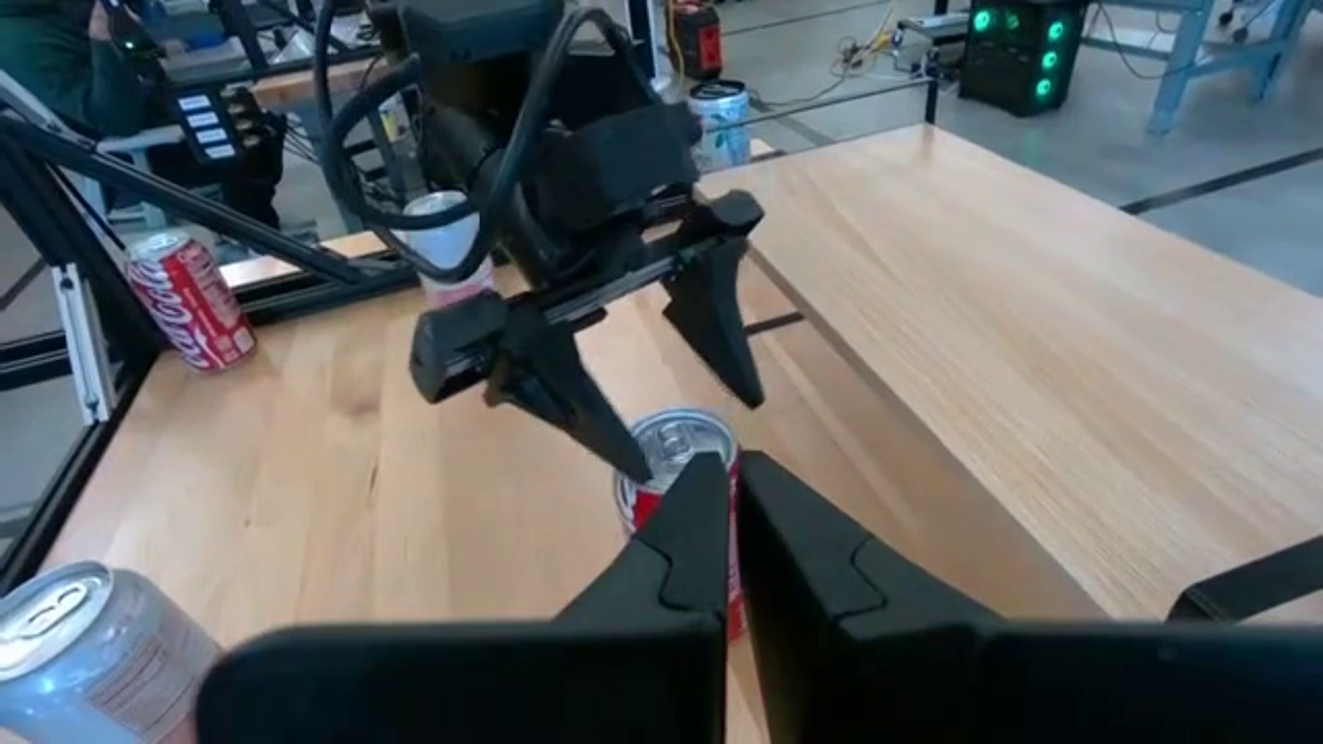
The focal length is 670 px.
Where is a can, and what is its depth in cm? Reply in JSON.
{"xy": [176, 280], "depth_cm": 57.5}
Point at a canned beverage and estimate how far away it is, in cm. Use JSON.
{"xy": [108, 654], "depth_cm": 26.9}
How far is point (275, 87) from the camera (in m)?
1.72
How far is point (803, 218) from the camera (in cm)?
41.6
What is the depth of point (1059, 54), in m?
2.81
